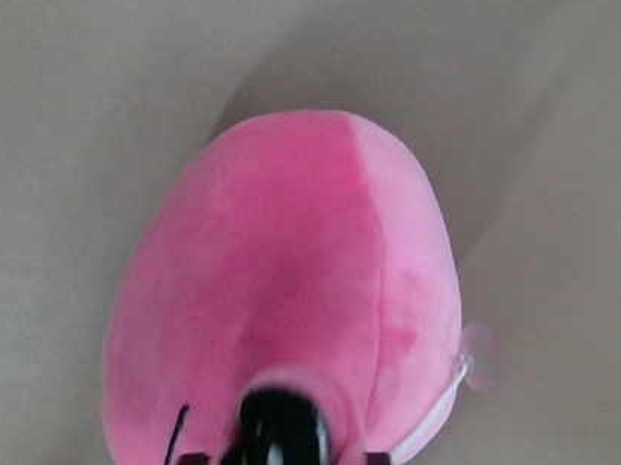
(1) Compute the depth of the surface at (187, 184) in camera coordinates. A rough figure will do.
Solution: It's about 240 mm away.
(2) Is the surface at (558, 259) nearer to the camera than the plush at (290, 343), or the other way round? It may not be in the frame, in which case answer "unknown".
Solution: It looks like the plush at (290, 343) is nearer.
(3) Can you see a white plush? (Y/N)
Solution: N.
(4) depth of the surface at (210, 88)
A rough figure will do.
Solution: Its depth is about 282 mm.
